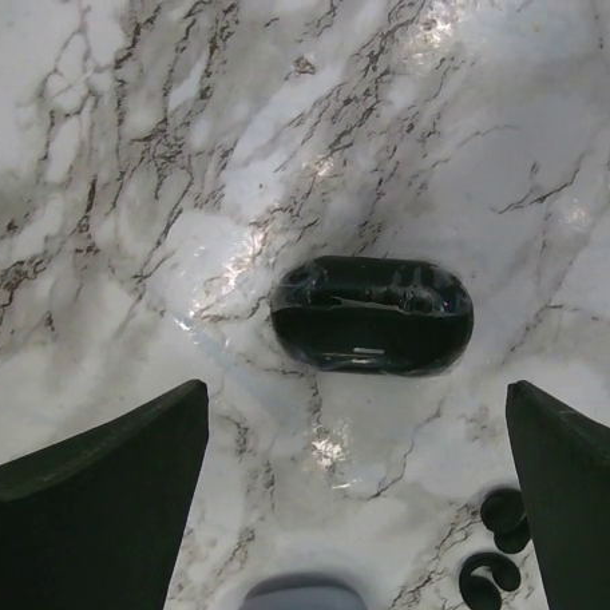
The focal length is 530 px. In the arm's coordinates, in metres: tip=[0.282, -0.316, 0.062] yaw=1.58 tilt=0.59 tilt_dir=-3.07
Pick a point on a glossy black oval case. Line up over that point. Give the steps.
Glossy black oval case: at (353, 315)
Spot straight below the gripper: (362, 366)
Error right in the picture ≈ -0.003 m
Error up in the picture ≈ 0.017 m
Picture right, in the arm's axes = (cos(yaw), sin(yaw)) = (cos(1.58), sin(1.58)) = (-0.009, 1.000)
Picture up, in the arm's axes = (-sin(yaw), cos(yaw)) = (-1.000, -0.009)
Move = error right × picture right + error up × picture up = -0.003 × (-0.009, 1.000) + 0.017 × (-1.000, -0.009) = (-0.017, -0.003) m
New position = tip + move = (0.282, -0.316) + (-0.017, -0.003) = (0.265, -0.319) m
Distance to move = √((-0.017)² + (-0.003)²) = 0.017 m
Already lined up (within 0.02 m)? 0.017 < 0.02, so yes
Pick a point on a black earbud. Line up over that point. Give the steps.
Black earbud: at (478, 591)
Spot straight below the gripper: (362, 366)
Error right in the picture ≈ 0.046 m
Error up in the picture ≈ -0.110 m
Picture right, in the arm's axes = (cos(yaw), sin(yaw)) = (cos(1.58), sin(1.58)) = (-0.009, 1.000)
Picture up, in the arm's axes = (-sin(yaw), cos(yaw)) = (-1.000, -0.009)
Move = error right × picture right + error up × picture up = 0.046 × (-0.009, 1.000) + (-0.110) × (-1.000, -0.009) = (0.110, 0.047) m
New position = tip + move = (0.282, -0.316) + (0.110, 0.047) = (0.392, -0.269) m
Distance to move = √(0.110² + 0.047²) = 0.120 m
Already lined up (within 0.02 m)? 0.120 ≥ 0.02, so no
